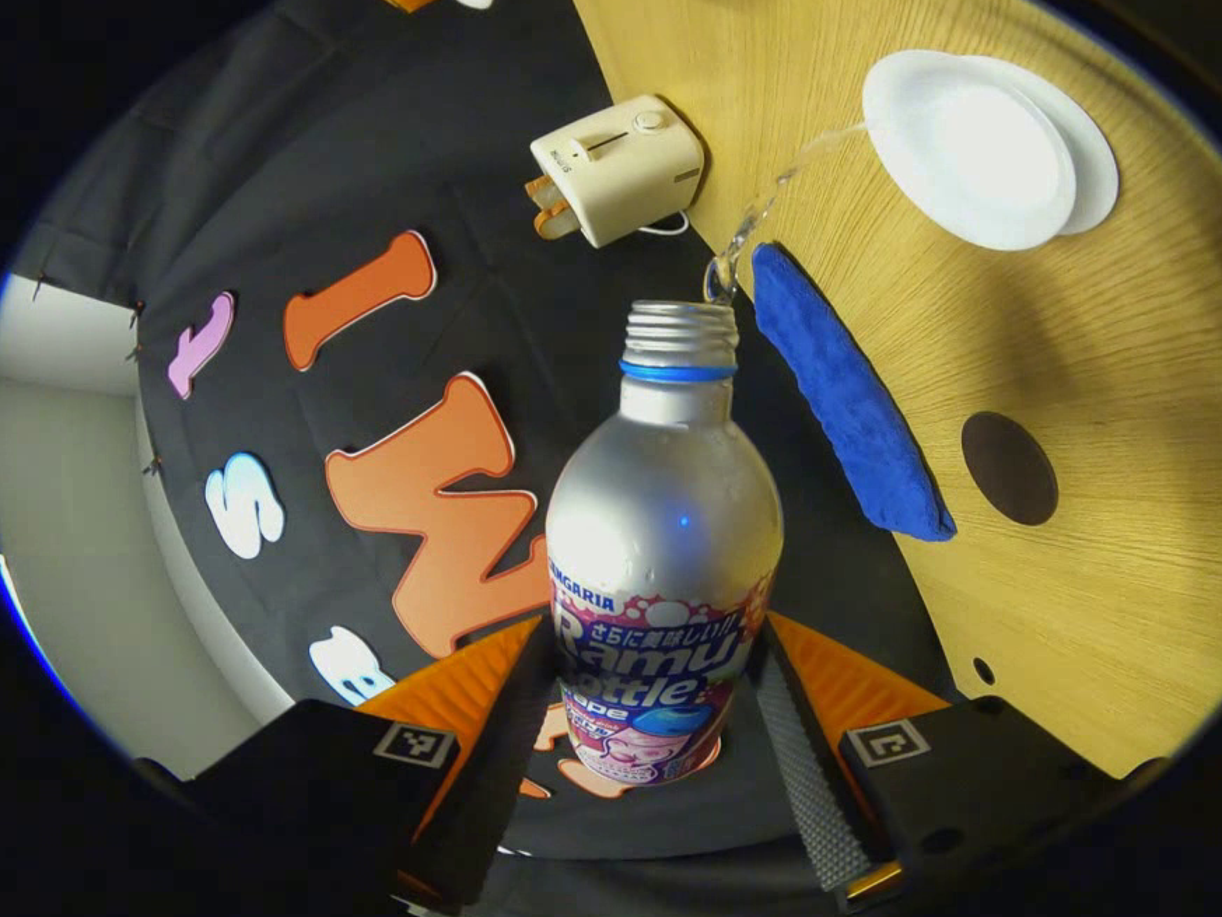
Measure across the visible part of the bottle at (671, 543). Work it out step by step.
Actual span ≈ 5.4 cm
Endpoints: (546, 543), (781, 543)
Span in pixels = 781 − 546 = 235 px
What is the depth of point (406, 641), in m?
0.512
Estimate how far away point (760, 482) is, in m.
0.100
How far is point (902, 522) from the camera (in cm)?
36.1
